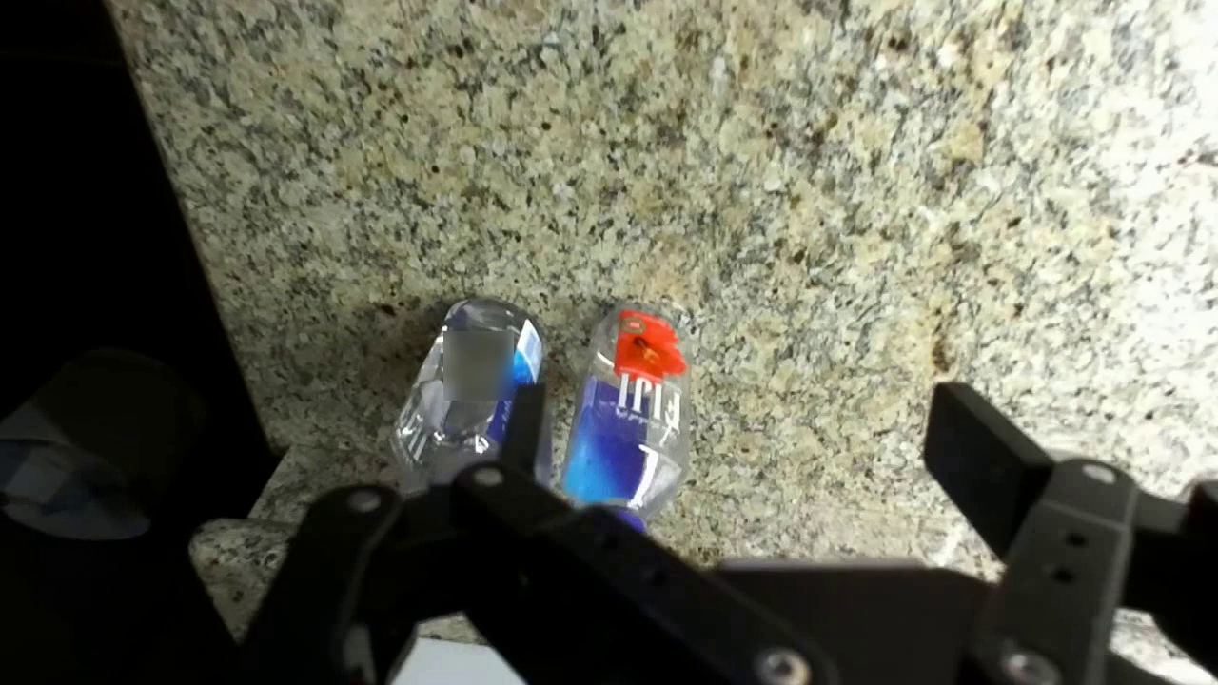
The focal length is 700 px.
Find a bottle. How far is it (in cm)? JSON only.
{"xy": [628, 448], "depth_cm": 38.2}
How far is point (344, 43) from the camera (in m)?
0.374
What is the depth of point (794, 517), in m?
0.577
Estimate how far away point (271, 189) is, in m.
0.436
